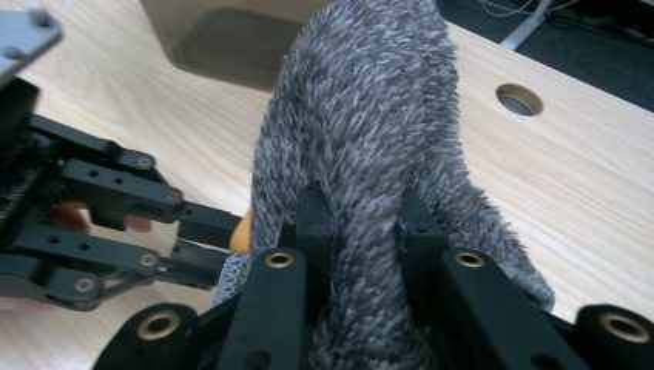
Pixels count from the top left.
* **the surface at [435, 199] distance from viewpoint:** 0.10 meters
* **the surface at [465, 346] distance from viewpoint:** 0.06 meters
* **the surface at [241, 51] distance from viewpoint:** 0.29 meters
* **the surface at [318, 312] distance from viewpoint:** 0.08 meters
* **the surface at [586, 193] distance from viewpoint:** 0.29 meters
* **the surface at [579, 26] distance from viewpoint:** 1.70 meters
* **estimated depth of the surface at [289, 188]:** 0.10 meters
